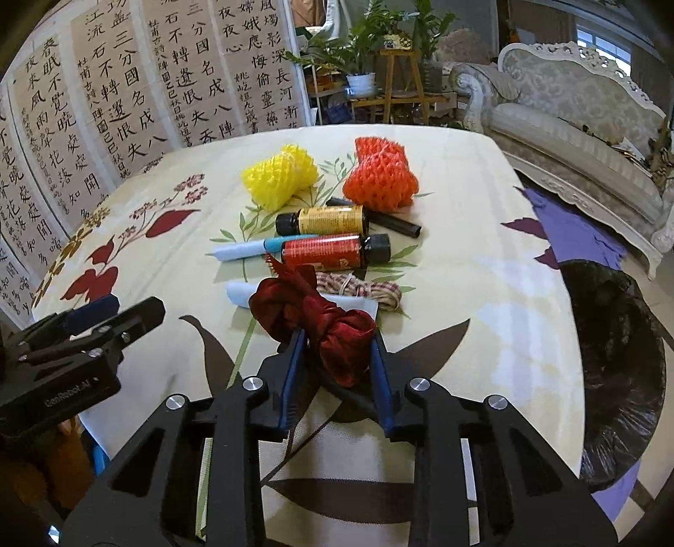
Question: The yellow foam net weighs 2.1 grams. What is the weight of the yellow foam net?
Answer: 2.1 grams

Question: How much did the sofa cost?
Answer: Can't tell from the photo.

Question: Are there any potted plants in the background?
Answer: Yes, there are.

Question: Find the depth of the white paper tube seen at (240, 293). I need it in inches. Roughly is fine.
Answer: 6 inches or so.

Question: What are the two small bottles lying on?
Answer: They are lying on a table with a pale cloth printed with leaves and flowers.

